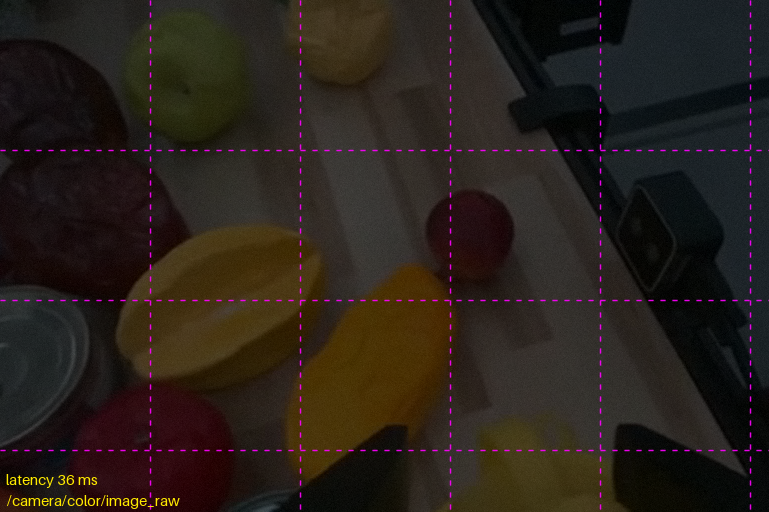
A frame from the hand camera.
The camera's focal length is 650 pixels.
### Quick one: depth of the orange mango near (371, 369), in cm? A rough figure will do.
Estimated at 28 cm.

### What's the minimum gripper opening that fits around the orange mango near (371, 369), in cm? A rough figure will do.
I'd say 6 cm.

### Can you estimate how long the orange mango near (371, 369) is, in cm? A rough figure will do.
11 cm.

